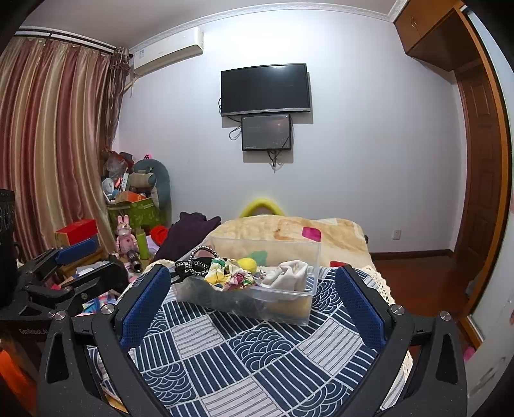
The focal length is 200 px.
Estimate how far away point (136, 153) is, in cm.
184.9
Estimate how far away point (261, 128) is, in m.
1.463
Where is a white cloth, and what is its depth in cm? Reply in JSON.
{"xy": [289, 275], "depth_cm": 25.6}
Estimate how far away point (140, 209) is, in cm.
152.4
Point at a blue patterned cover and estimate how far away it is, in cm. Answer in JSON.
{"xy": [206, 362], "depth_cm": 21.3}
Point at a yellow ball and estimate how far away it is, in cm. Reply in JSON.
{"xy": [249, 264], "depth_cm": 40.4}
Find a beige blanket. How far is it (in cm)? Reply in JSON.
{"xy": [343, 243], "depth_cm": 77.5}
